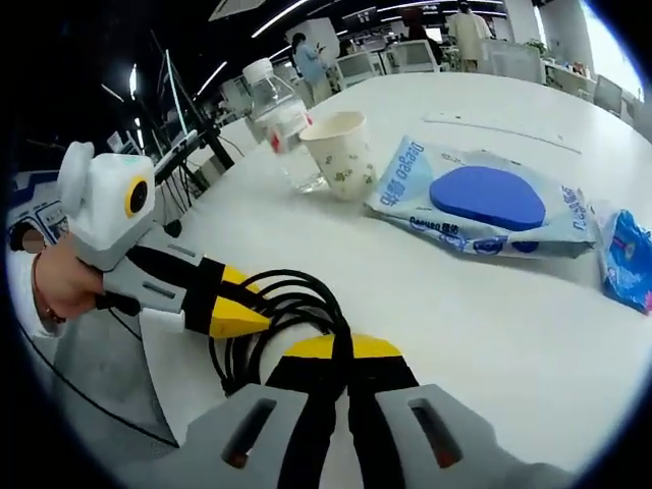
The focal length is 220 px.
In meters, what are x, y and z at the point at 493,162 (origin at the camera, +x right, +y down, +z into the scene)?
(0.161, -0.078, 0.170)

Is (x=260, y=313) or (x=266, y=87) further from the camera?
(x=266, y=87)

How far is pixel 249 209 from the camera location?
0.31 meters

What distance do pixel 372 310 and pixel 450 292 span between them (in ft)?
0.19

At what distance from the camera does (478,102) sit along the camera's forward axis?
31.8 centimetres

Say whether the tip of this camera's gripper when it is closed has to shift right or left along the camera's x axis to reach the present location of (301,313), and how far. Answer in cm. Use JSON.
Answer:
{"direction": "left", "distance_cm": 4.0}

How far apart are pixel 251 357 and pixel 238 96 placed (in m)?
5.61

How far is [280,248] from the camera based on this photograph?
8.73 inches

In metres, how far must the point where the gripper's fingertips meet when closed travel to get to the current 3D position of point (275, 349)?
0.07

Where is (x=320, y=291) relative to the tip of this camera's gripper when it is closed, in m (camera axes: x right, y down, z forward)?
(-0.024, -0.016, 0.024)

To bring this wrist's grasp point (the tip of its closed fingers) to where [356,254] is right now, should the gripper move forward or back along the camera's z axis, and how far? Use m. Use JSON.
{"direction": "forward", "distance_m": 0.054}

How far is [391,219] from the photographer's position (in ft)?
0.61

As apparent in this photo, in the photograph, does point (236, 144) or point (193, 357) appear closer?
point (193, 357)

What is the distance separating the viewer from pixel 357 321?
142mm

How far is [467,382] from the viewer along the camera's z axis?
88 millimetres

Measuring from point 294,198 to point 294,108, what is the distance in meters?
0.12

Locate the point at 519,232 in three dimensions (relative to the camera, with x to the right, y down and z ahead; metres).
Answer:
(0.129, -0.003, 0.113)

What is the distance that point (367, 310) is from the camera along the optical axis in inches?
5.72

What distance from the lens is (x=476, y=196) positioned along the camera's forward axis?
15.4 cm

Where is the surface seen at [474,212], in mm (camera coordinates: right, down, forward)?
(108, -20, 146)

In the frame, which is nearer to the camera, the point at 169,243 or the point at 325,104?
the point at 169,243

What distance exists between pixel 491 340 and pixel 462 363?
0.02m

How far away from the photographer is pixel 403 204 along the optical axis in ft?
0.62

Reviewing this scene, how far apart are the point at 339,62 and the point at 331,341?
287.9 centimetres

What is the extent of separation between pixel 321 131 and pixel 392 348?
21.1 centimetres

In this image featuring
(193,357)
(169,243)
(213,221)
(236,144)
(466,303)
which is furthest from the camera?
(236,144)

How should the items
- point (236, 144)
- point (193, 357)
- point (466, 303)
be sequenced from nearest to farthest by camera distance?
point (466, 303) < point (193, 357) < point (236, 144)
